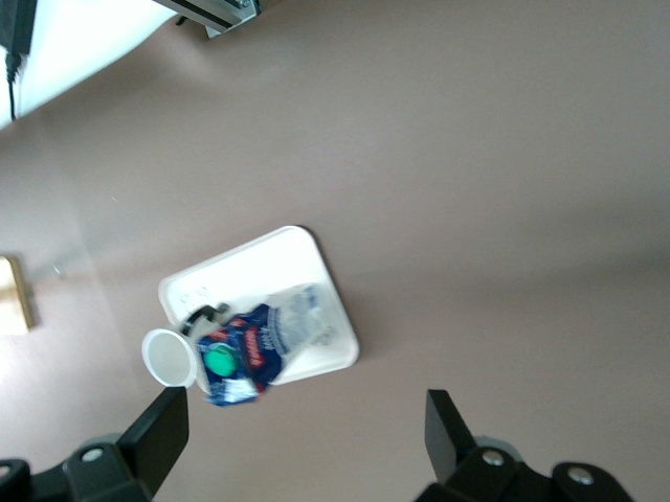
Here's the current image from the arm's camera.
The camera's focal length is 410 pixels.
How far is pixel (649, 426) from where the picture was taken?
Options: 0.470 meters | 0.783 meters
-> 0.470 meters
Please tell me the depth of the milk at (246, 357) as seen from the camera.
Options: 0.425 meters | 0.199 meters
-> 0.425 meters
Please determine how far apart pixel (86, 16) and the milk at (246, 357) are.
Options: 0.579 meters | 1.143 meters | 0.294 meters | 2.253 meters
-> 0.579 meters
